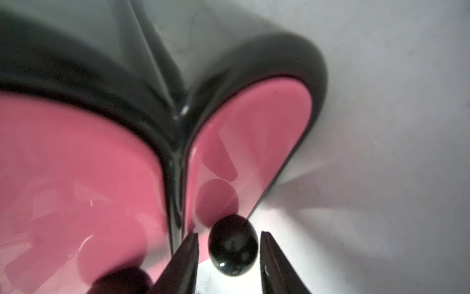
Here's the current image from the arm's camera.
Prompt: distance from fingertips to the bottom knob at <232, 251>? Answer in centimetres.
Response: 0.8 centimetres

